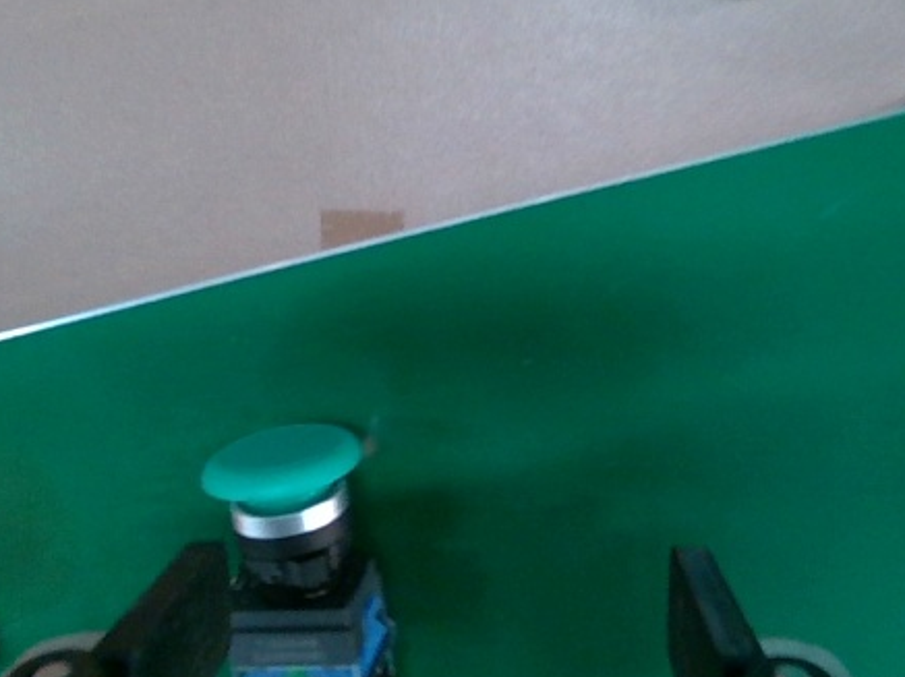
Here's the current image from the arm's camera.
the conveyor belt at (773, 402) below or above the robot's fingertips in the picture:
above
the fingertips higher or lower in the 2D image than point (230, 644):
higher
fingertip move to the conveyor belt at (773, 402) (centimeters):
right: 7.9, up: 2.4 and forward: 4.3
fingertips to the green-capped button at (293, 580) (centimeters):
left: 4.0, down: 1.4 and forward: 2.4
